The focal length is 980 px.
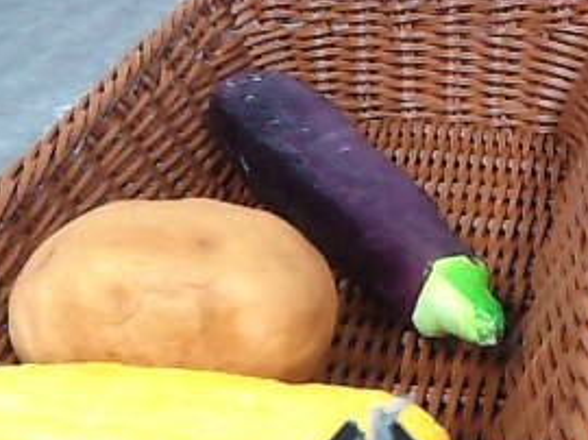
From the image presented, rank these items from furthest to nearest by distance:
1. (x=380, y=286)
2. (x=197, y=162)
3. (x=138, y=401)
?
(x=197, y=162)
(x=380, y=286)
(x=138, y=401)

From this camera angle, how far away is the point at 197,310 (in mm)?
244

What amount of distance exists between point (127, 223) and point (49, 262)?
2.3cm

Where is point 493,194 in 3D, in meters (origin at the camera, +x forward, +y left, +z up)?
(0.357, -0.073, 0.009)

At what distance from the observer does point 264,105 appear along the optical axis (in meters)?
0.35

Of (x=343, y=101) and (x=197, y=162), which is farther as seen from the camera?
(x=343, y=101)

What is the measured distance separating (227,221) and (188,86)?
0.14 metres

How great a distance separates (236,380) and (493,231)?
0.14 metres

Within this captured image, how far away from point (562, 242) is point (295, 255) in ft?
0.30

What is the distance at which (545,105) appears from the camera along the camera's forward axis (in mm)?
387

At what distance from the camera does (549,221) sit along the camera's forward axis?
1.121 feet

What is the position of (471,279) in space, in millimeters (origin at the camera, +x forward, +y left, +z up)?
(267, -49, -17)

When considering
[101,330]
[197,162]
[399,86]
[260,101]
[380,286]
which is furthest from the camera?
[399,86]

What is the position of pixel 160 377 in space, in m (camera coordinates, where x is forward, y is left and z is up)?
(0.237, 0.032, -0.038)

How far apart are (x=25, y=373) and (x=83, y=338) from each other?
17 millimetres

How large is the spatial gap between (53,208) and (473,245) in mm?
138

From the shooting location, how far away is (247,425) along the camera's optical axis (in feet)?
0.71

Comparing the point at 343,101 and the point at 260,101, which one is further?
the point at 343,101

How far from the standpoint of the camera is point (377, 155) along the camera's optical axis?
32.3cm

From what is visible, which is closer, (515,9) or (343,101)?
(515,9)

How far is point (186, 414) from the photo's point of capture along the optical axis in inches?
8.75

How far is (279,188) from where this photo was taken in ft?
1.09

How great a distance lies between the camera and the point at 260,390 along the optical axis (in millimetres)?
229
